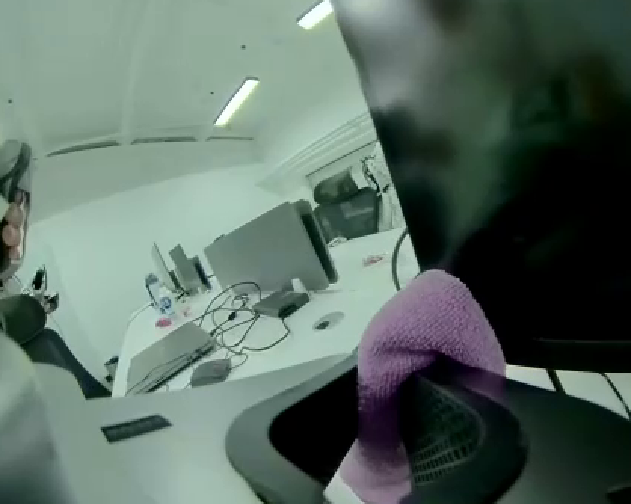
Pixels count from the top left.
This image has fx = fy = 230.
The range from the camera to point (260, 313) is 0.69 meters.
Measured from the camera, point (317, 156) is 4.28 meters away.
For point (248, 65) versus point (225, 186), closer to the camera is point (248, 65).
